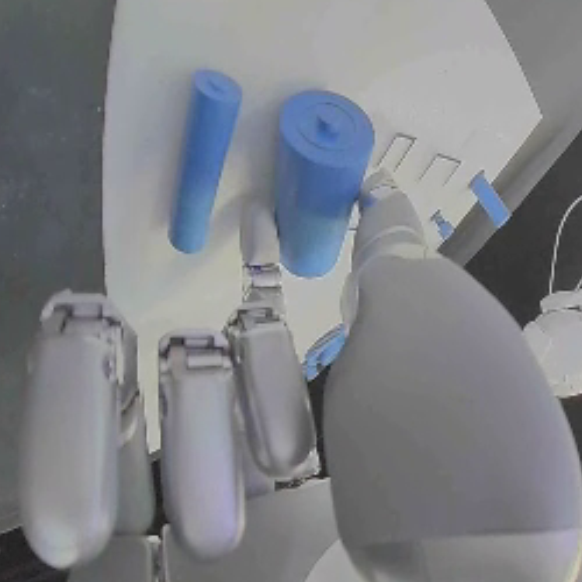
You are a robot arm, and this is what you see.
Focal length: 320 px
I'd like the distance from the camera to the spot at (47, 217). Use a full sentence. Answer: The distance between the camera and the spot at (47, 217) comes out to 8.7 cm.
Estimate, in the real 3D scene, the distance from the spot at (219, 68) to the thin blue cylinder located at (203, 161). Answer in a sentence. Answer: Between the spot at (219, 68) and the thin blue cylinder located at (203, 161), the distance is 2.4 cm.
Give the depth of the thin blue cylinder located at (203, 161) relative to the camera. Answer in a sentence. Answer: The range from the camera to the thin blue cylinder located at (203, 161) is 8.8 cm.
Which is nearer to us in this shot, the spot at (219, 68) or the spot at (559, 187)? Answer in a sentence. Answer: In the comparison between the spot at (219, 68) and the spot at (559, 187), the closer to the camera is the spot at (219, 68).
